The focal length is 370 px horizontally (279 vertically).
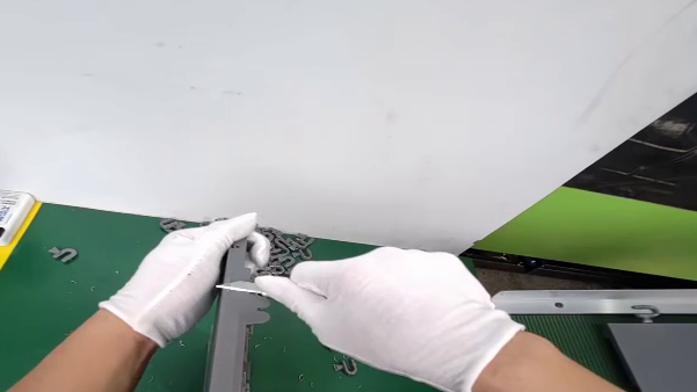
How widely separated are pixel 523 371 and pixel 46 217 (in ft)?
2.59

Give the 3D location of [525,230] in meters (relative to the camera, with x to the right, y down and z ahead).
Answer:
(0.505, 0.141, 1.157)

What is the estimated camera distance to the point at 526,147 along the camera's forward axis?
25.75 inches

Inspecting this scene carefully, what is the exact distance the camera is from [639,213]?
40.52 inches

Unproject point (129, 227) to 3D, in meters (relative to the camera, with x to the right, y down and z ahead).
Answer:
(-0.425, 0.071, 0.681)

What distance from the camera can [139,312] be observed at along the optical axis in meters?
0.21

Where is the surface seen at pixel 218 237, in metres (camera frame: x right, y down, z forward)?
(-0.093, 0.037, 0.257)

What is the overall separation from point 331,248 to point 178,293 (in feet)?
2.09

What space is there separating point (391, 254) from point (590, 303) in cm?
62.3

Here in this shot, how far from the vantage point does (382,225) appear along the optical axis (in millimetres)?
806

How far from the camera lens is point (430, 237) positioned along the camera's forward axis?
2.754ft

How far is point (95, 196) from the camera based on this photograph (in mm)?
673

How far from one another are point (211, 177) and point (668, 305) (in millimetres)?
825

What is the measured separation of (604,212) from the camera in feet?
3.41

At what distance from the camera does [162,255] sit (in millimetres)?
243

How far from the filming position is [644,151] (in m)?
1.29
